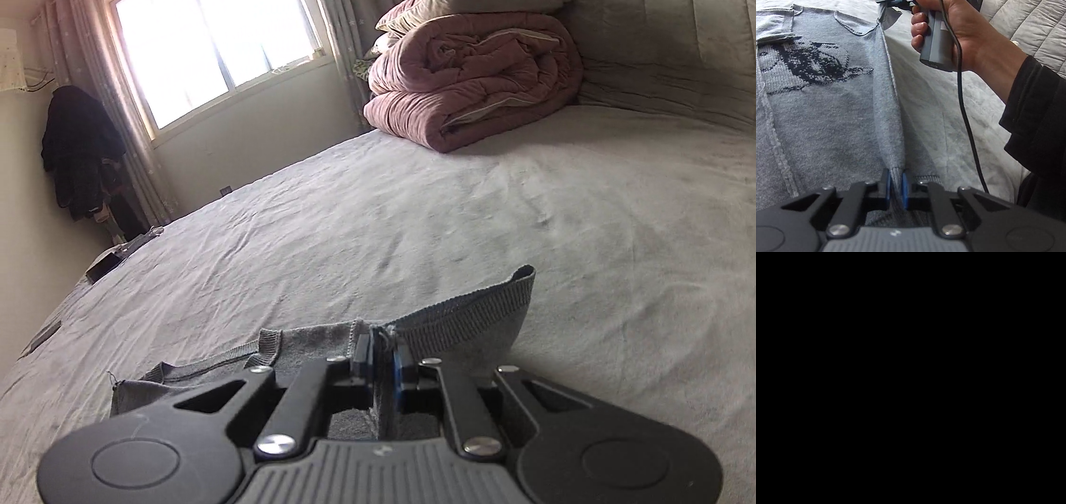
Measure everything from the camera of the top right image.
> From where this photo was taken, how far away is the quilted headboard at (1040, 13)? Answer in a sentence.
The quilted headboard at (1040, 13) has a depth from the camera of 68.8 cm.
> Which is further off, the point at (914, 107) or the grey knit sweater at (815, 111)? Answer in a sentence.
Of the two, the point at (914, 107) and the grey knit sweater at (815, 111), the farther is the point at (914, 107).
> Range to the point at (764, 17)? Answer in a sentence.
Looking through the camera, the point at (764, 17) is about 24.3 cm away.
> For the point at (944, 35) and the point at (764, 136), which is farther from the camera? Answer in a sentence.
In terms of distance to the camera, between the point at (944, 35) and the point at (764, 136) the larger belongs to the point at (944, 35).
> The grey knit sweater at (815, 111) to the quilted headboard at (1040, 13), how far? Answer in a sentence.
Between the grey knit sweater at (815, 111) and the quilted headboard at (1040, 13), the distance is 107.2 cm.
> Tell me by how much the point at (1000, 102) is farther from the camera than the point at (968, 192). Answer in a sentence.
Relative to the camera, the point at (1000, 102) is deeper than the point at (968, 192) by 41.4 cm.
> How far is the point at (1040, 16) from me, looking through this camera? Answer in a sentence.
Relative to the camera, the point at (1040, 16) sits at a depth of 68.9 cm.
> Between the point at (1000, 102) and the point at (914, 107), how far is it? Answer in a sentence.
The 3D distance between the point at (914, 107) and the point at (1000, 102) comes to 33.9 cm.
